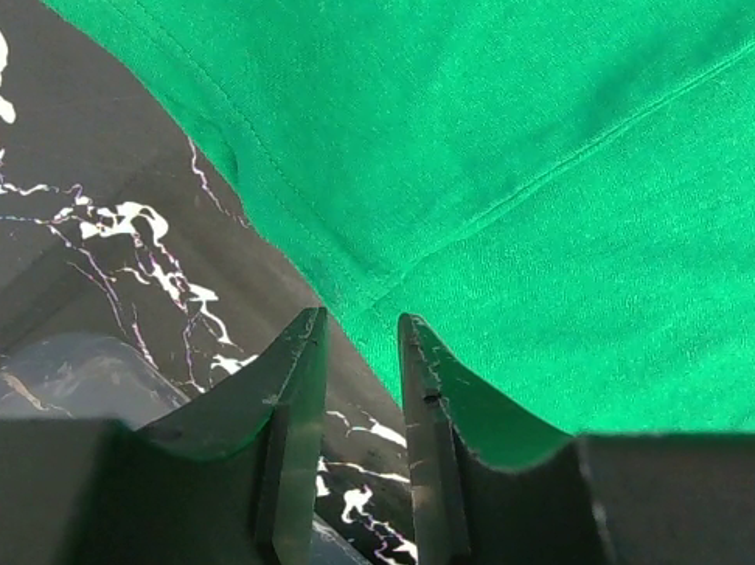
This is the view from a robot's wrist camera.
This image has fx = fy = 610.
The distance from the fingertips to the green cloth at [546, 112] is 7.8 centimetres.
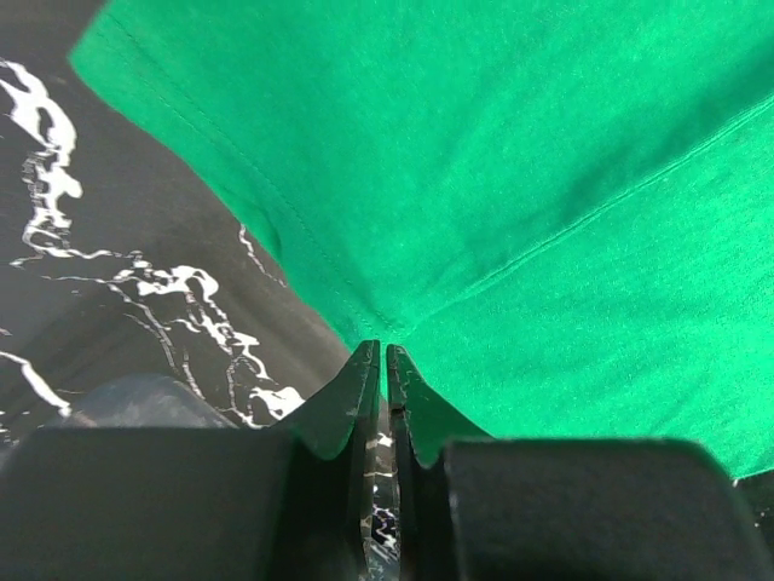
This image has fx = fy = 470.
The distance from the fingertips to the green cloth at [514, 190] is 7.3 centimetres.
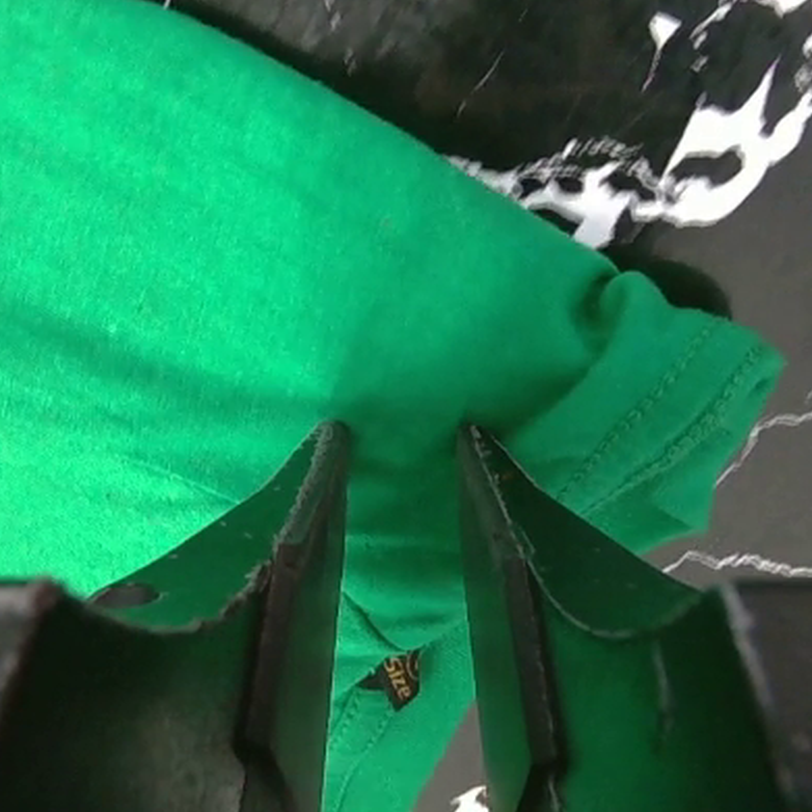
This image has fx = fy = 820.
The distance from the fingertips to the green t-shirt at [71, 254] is 6.7 centimetres.
